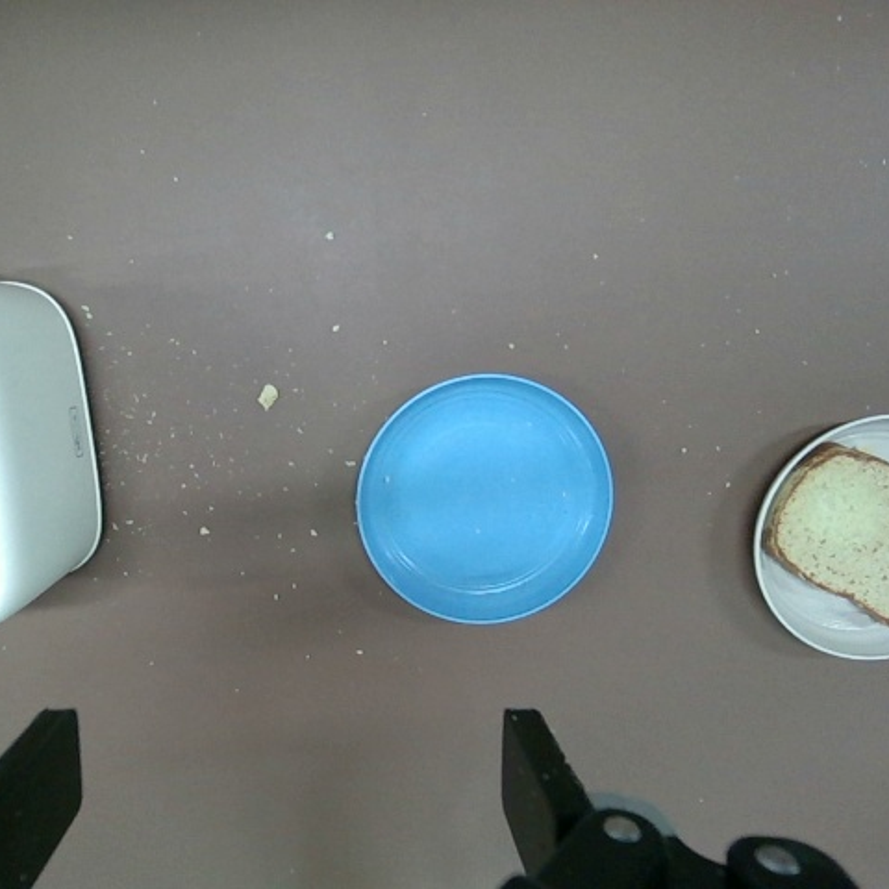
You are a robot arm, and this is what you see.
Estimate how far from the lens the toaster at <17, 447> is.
44.0 cm
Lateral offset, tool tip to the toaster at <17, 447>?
left: 18.9 cm
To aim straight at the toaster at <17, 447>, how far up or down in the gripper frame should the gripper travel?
up: 4.1 cm
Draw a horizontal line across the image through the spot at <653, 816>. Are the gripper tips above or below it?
above
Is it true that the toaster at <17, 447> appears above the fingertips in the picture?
yes
